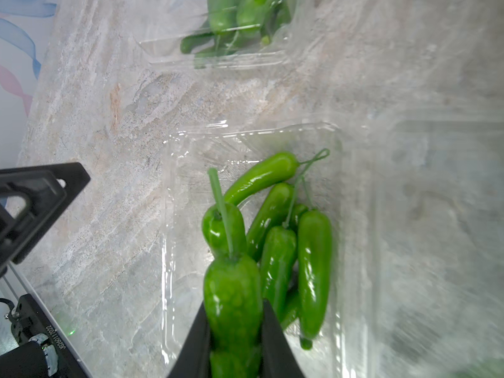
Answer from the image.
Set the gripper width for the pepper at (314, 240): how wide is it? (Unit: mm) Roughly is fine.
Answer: 20 millimeters.
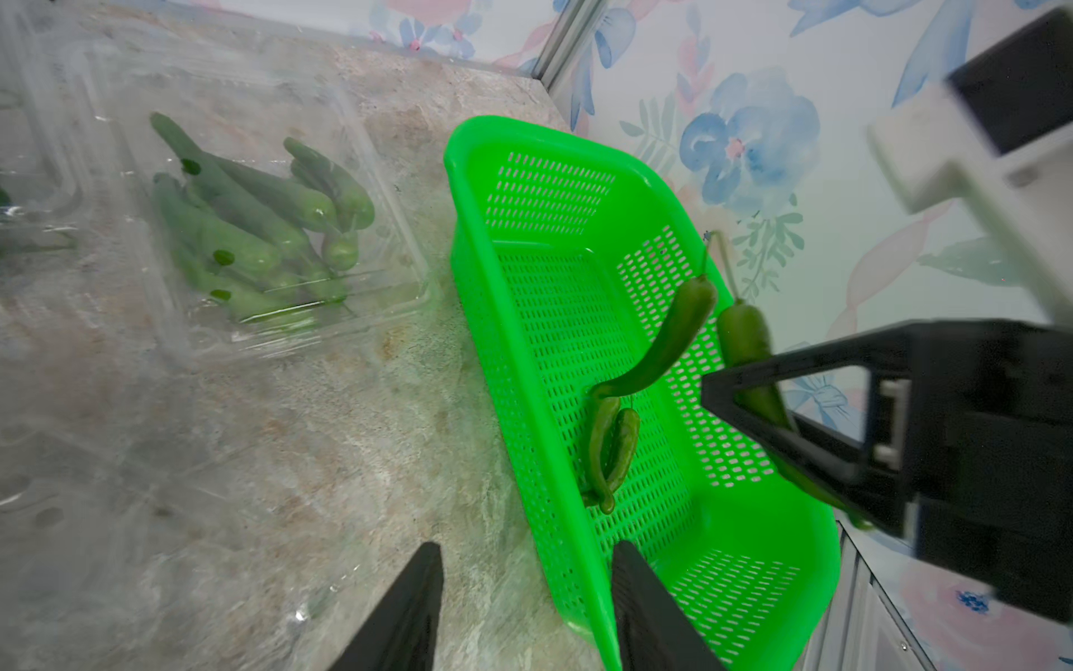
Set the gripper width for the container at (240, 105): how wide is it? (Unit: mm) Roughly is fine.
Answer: 176 millimeters.
